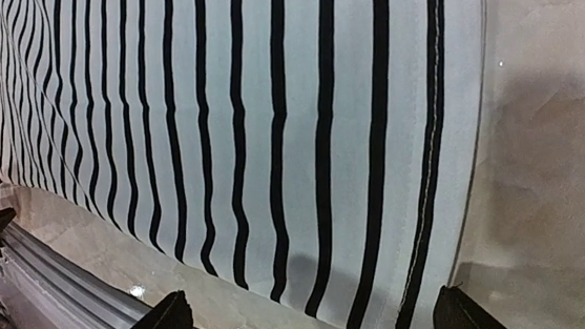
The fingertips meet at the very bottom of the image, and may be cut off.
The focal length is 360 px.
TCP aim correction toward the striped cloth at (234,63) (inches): left by 1; up by 2
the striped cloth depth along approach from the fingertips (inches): 3
